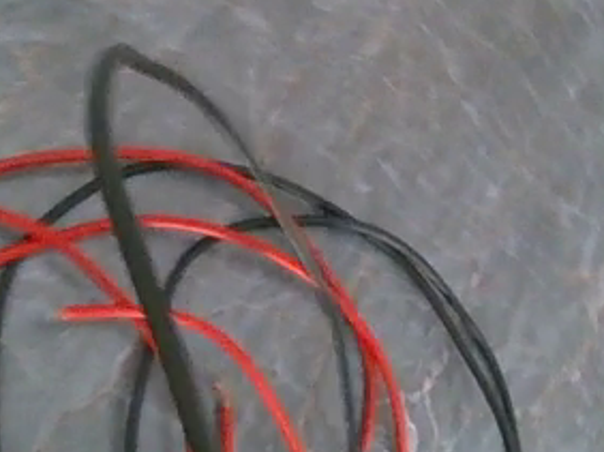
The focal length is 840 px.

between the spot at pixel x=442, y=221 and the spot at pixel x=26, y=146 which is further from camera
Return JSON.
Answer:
{"estimate": "spot at pixel x=442, y=221"}
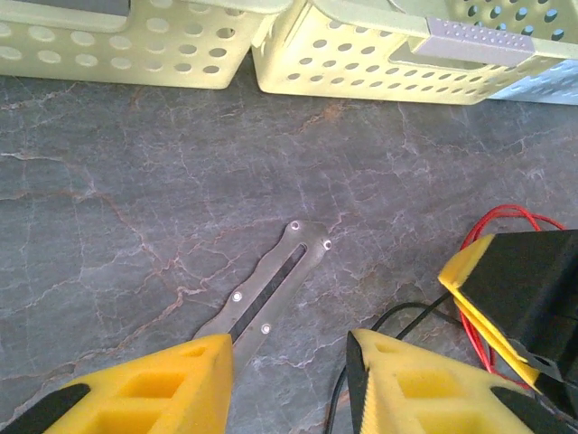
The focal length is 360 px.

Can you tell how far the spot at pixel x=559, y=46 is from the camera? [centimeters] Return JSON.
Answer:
{"estimate_cm": 20.7}
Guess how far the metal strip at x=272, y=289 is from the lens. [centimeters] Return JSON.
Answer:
{"estimate_cm": 19.4}
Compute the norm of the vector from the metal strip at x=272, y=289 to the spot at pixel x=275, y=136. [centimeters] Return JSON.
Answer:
{"estimate_cm": 9.3}
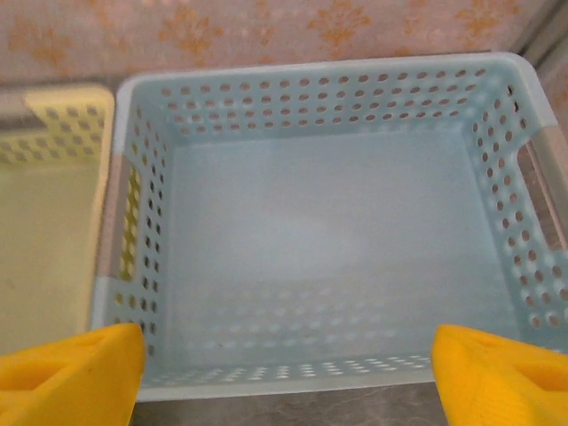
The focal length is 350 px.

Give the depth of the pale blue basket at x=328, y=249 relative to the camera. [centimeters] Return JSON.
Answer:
{"estimate_cm": 28.2}
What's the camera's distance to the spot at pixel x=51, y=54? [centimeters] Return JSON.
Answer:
{"estimate_cm": 33.6}
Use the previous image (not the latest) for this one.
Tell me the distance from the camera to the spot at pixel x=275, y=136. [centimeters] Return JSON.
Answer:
{"estimate_cm": 21.9}
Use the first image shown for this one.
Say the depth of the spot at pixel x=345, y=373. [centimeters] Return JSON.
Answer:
{"estimate_cm": 25.0}
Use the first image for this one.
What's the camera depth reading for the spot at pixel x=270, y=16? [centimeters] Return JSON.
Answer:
{"estimate_cm": 26.8}
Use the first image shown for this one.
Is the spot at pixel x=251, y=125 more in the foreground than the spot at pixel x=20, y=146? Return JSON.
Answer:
{"estimate": false}
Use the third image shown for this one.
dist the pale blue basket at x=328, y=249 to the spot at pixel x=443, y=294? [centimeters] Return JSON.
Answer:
{"estimate_cm": 9.5}
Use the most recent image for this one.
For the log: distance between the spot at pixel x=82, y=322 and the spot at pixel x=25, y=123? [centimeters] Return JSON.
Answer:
{"estimate_cm": 16.7}
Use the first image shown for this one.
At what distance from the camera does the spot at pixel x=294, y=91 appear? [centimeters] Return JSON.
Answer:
{"estimate_cm": 26.6}
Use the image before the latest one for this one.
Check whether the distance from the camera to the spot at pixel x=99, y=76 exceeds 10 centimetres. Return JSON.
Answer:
{"estimate": true}
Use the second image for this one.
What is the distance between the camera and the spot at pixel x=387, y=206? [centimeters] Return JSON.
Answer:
{"estimate_cm": 24.1}
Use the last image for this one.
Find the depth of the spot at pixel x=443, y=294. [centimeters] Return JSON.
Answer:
{"estimate_cm": 26.9}
